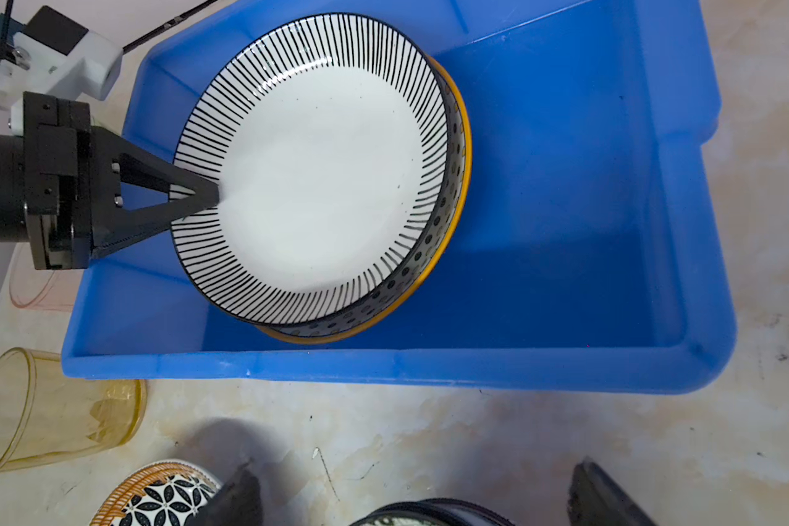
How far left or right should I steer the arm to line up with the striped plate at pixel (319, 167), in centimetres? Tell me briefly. It's 6.6 cm to the left.
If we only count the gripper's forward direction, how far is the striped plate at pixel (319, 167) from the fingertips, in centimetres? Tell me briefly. 23.6 cm from the fingertips.
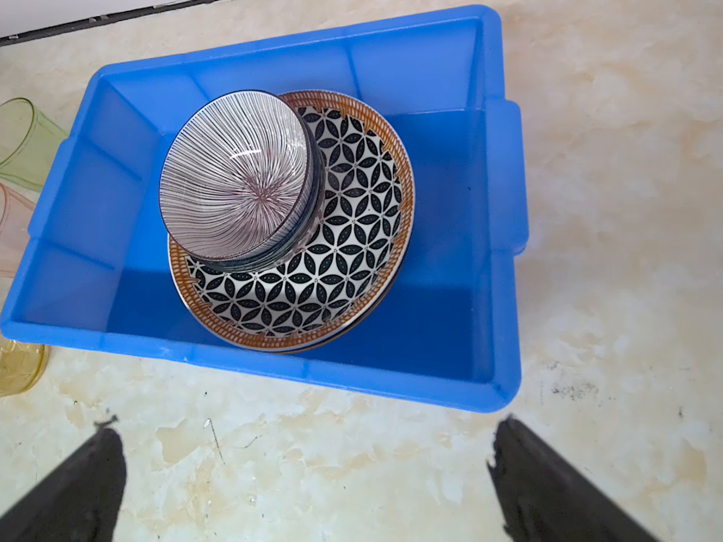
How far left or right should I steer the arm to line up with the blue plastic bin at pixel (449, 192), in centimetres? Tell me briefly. It's 12.2 cm to the right.
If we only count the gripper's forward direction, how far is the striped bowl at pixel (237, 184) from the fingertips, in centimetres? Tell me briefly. 22.4 cm from the fingertips.
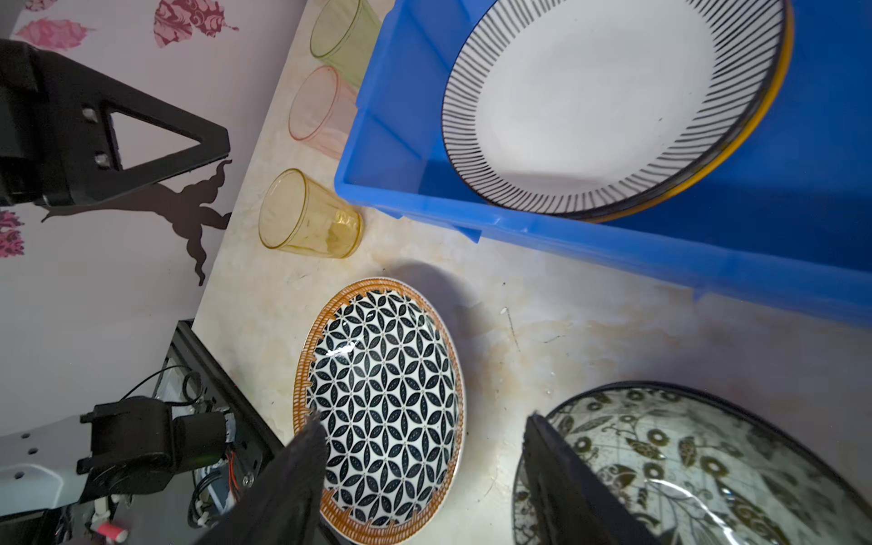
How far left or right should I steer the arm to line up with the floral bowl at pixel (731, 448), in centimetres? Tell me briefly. It's 12.8 cm to the right.
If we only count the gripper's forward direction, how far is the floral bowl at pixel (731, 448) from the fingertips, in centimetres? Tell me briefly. 1.6 cm from the fingertips.
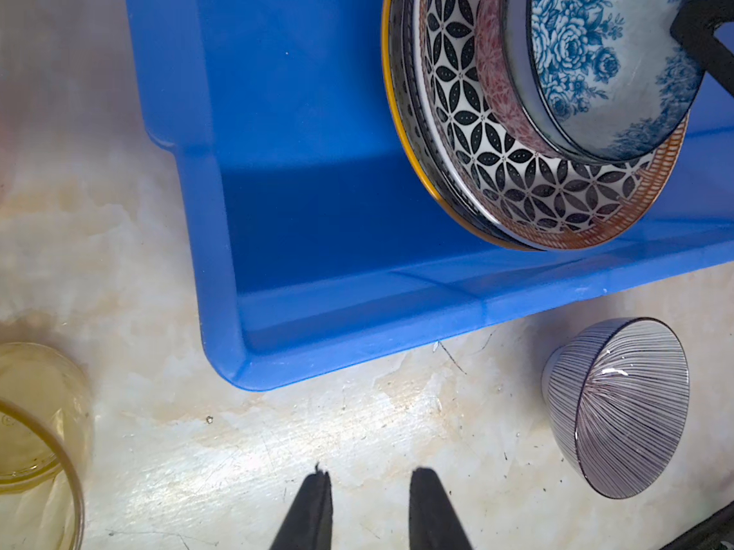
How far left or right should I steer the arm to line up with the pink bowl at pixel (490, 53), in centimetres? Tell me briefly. It's 6.0 cm to the right.
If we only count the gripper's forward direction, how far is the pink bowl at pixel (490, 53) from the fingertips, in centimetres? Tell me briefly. 15.4 cm from the fingertips.
